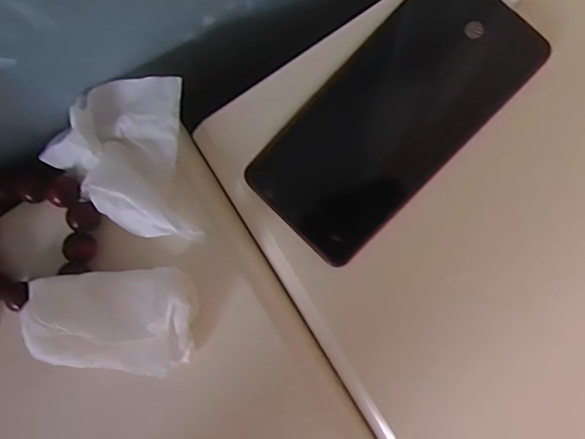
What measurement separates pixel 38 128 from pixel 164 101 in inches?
2.78

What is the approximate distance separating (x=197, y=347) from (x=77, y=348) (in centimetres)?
6.6

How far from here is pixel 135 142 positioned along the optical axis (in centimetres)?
29.8

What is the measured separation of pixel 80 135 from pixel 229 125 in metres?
0.084

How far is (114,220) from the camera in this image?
293mm

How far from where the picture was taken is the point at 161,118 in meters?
0.290

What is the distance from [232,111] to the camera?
30.5 centimetres

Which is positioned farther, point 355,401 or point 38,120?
point 355,401

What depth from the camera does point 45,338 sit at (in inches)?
10.80

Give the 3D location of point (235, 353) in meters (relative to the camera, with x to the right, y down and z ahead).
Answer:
(-0.039, 0.091, 0.348)

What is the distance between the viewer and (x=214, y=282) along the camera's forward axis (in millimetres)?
295

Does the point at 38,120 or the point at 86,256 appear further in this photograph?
the point at 86,256

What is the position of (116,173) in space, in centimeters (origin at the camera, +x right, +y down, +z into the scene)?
(-10.1, -2.6, 29.4)

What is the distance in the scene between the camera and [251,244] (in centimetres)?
31.3

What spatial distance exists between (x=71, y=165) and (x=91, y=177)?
0.017 metres

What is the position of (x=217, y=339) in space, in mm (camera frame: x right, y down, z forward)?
(-46, 73, 314)

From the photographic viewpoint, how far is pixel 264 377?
400 millimetres

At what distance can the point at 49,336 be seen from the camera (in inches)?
10.83

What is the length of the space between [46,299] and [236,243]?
4.28 inches

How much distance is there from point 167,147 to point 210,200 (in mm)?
41
